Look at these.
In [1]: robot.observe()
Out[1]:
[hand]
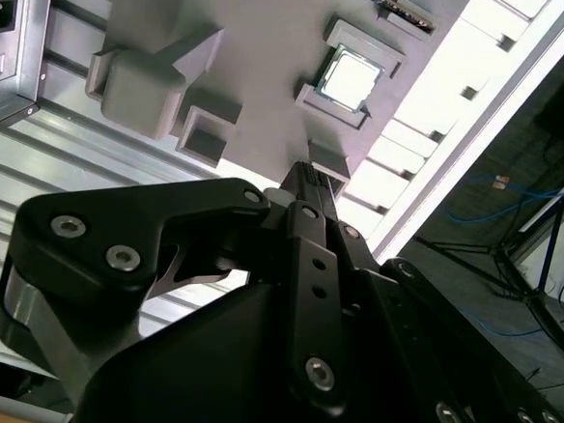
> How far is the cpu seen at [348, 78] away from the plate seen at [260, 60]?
about 0.065 metres
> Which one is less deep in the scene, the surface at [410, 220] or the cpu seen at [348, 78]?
the cpu seen at [348, 78]
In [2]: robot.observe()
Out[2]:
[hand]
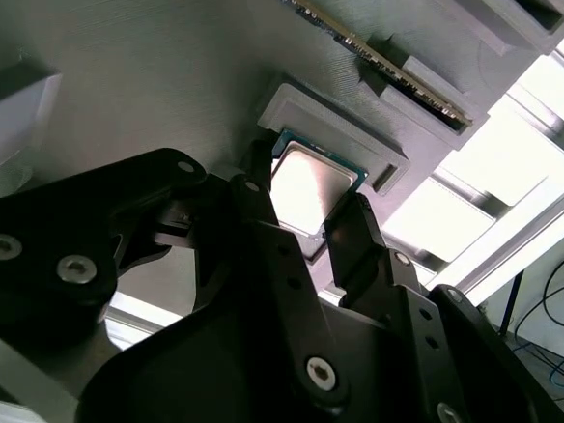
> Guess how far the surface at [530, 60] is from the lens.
about 0.135 metres
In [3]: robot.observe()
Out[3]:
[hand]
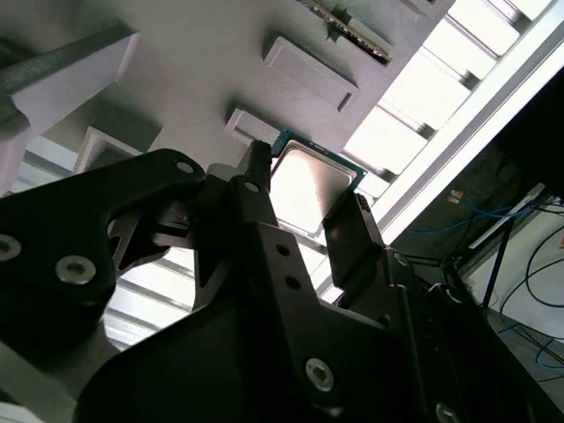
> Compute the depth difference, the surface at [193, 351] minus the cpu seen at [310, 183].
about -0.084 metres
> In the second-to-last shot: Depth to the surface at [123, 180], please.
about 0.094 metres
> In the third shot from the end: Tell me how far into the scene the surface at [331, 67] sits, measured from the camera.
about 0.268 metres
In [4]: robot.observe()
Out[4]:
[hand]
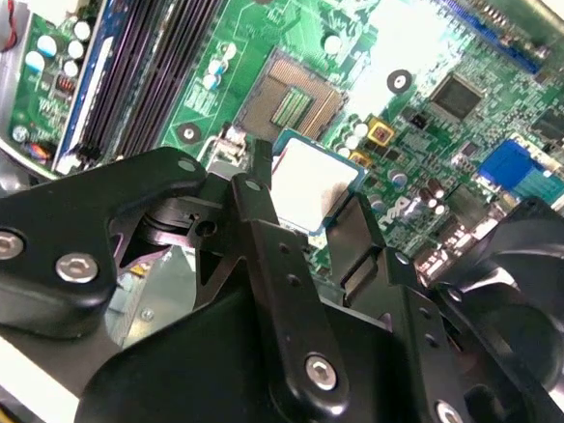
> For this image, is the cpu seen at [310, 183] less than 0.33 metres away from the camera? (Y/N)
Y
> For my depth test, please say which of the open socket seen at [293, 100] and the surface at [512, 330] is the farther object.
the open socket seen at [293, 100]
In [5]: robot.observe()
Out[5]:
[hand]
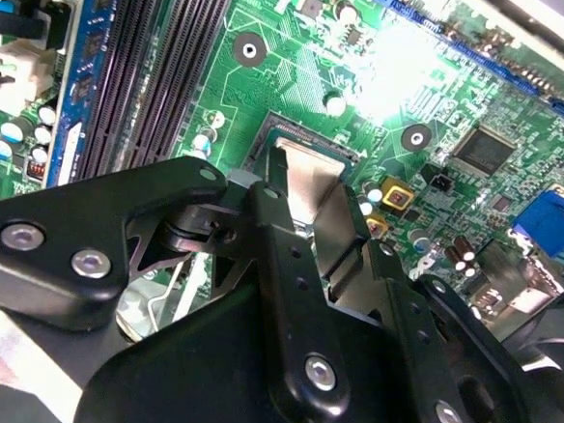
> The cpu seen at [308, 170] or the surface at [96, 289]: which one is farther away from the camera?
the cpu seen at [308, 170]
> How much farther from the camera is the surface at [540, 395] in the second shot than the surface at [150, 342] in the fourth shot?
0.024 metres
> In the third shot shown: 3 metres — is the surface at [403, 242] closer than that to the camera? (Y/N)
Y
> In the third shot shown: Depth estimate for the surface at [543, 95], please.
about 1.082 metres
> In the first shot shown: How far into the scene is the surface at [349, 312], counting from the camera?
about 0.097 metres
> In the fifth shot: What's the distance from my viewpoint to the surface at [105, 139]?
about 0.150 metres
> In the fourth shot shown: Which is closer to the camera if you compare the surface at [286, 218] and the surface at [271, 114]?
the surface at [286, 218]
